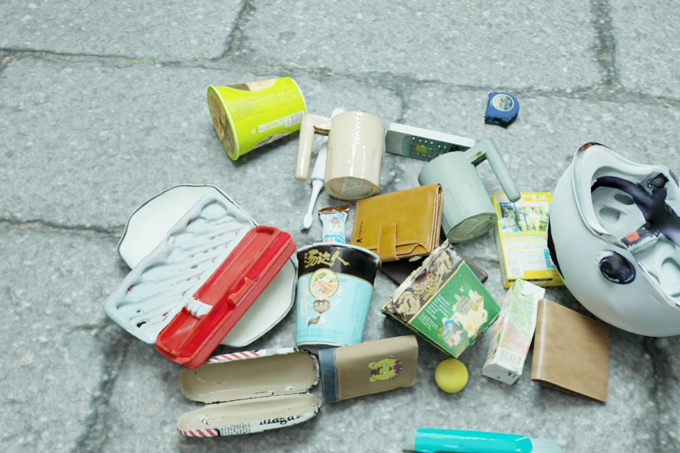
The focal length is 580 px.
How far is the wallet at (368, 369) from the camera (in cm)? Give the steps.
Endpoints: (320, 377), (417, 359)
Real size ~ 11.7 cm
Size in pixels = sqrt((417 - 320)**2 + (377 - 359)**2) = 99 px
Distance = focal length * real size / size in pixels = 580 * 11.7 / 99 = 68.5 cm
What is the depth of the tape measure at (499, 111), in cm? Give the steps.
Endpoints: (506, 93), (499, 126)
Real size ~ 5.4 cm
Size in pixels = sqrt((506 - 499)**2 + (126 - 93)**2) = 34 px
Distance = focal length * real size / size in pixels = 580 * 5.4 / 34 = 92.1 cm
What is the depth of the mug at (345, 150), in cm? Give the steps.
Endpoints: (297, 156), (382, 156)
Real size ~ 12.2 cm
Size in pixels = 382 - 297 = 85 px
Distance = focal length * real size / size in pixels = 580 * 12.2 / 85 = 83.2 cm
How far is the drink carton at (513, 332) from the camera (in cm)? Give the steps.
Endpoints: (529, 281), (498, 380)
Real size ~ 13.1 cm
Size in pixels = sqrt((529 - 498)**2 + (380 - 281)**2) = 104 px
Distance = focal length * real size / size in pixels = 580 * 13.1 / 104 = 73.1 cm
